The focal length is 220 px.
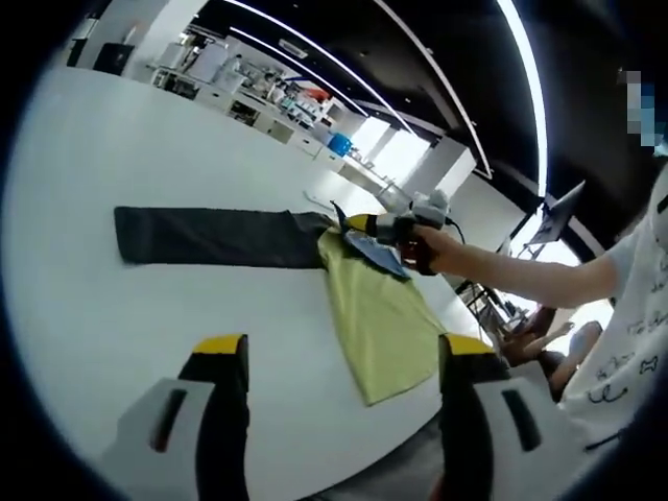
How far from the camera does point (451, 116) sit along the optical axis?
3498 millimetres

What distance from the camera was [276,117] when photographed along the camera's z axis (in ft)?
7.298

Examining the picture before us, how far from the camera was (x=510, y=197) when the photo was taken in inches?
160.73

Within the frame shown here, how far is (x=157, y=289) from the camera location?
14.8cm

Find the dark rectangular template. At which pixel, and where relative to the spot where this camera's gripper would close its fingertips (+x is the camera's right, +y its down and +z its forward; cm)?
(209,236), offset (-17.1, -6.1, 12.5)

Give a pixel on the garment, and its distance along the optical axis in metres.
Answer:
(382, 313), 0.375 metres

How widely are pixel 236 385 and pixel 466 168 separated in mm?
5458

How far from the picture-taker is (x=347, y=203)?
843 millimetres

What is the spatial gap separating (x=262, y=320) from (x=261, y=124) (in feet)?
16.676

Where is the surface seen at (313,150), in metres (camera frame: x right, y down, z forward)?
(-0.345, -1.115, 2.444)

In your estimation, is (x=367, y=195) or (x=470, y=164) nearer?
(x=367, y=195)

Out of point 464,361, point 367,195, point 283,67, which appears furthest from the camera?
point 283,67

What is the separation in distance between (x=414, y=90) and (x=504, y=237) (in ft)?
12.573

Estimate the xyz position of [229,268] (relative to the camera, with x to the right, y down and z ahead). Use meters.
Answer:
(-0.135, 0.029, 0.237)

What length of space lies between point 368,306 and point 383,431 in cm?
21.7

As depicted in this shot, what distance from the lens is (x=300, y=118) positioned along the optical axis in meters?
5.275

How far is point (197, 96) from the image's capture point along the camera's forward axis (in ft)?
4.754

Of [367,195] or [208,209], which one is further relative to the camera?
[367,195]

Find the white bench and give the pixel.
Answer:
(125,335)

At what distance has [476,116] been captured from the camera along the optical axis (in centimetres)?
285.4
